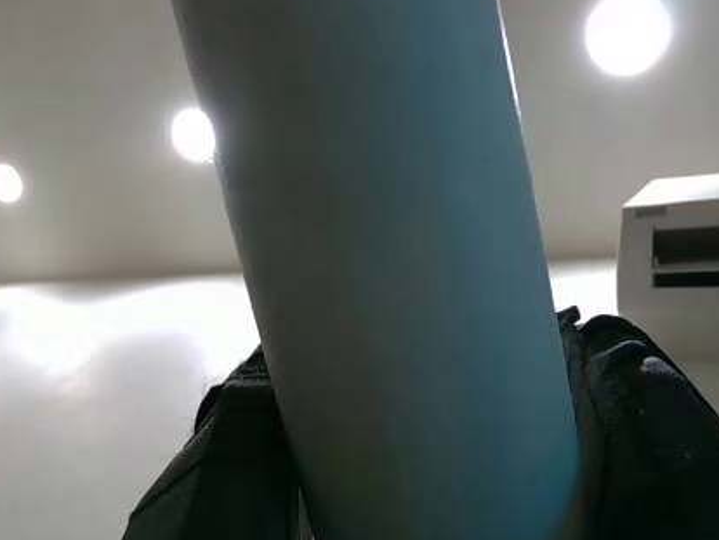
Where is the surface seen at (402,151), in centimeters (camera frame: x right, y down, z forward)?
(0.4, -1.0, 5.9)

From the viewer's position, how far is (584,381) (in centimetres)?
7.4

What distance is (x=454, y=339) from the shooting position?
0.062m

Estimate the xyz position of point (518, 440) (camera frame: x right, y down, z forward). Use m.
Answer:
(0.014, 0.016, 0.064)

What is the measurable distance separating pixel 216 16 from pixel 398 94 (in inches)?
0.71

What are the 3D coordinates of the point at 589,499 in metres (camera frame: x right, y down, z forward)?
(0.023, 0.023, 0.070)

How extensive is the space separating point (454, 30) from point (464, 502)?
0.138 ft

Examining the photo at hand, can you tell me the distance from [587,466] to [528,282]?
2.0cm

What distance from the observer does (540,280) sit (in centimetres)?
6.7

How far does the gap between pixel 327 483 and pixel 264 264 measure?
0.022m

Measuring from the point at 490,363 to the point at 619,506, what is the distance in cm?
1.7

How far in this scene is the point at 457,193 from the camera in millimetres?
61

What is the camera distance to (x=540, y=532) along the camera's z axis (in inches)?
2.60

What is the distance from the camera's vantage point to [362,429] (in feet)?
0.212

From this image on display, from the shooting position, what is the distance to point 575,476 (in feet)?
0.223

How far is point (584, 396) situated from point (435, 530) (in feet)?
0.068

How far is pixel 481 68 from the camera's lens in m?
0.062

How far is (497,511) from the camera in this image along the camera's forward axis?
0.064m
